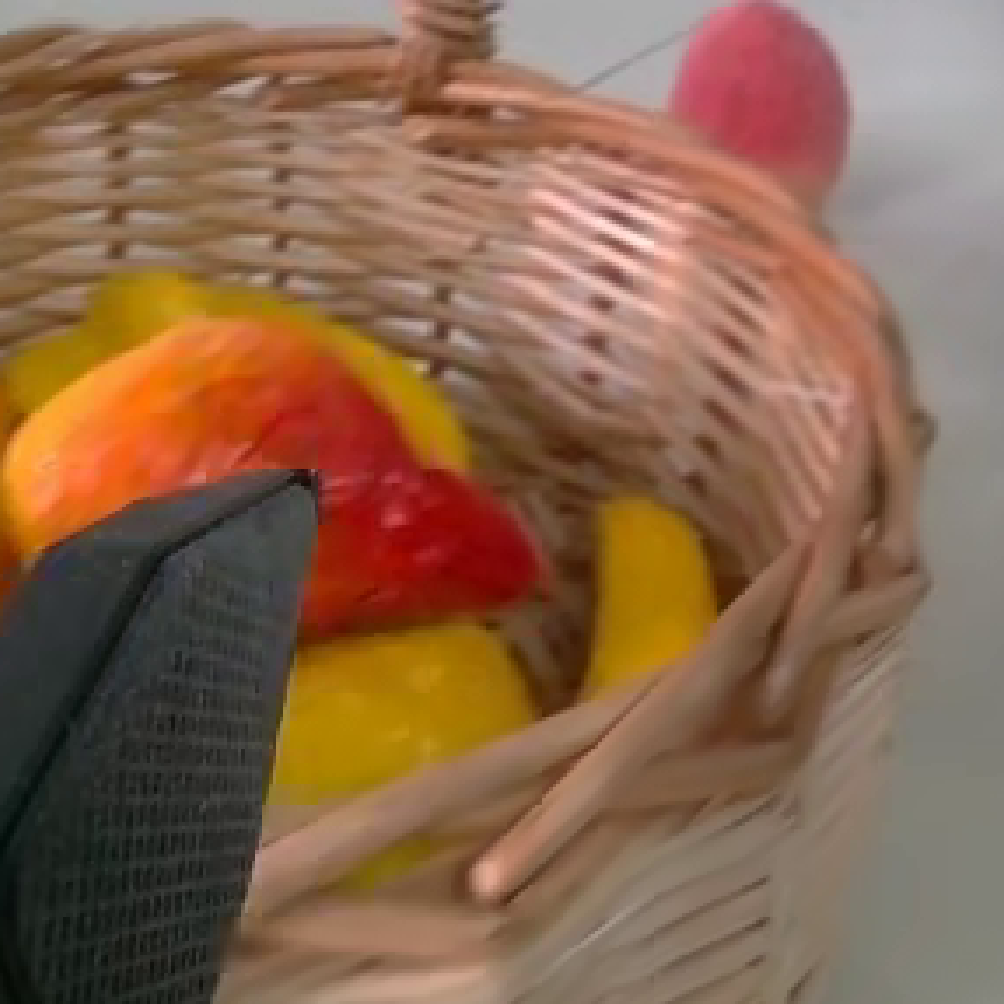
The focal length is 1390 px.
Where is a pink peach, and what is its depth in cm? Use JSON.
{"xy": [760, 89], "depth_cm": 41.7}
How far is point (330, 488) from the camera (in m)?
0.194
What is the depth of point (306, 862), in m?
0.112
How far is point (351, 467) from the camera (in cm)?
19.8
